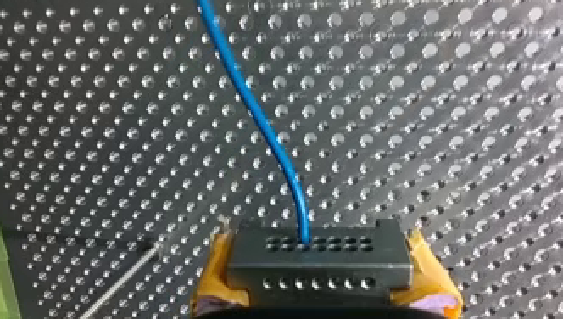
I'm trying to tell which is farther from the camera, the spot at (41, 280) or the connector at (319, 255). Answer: The spot at (41, 280).
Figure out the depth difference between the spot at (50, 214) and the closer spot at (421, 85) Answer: Approximately 12.6cm.
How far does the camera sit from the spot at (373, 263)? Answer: Approximately 11.0cm.
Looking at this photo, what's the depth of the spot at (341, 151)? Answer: Approximately 35.8cm.
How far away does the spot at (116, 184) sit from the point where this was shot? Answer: Approximately 42.3cm.
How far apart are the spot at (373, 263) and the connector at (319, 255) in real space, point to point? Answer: Approximately 1.2cm.
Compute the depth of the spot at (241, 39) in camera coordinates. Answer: Approximately 35.2cm.
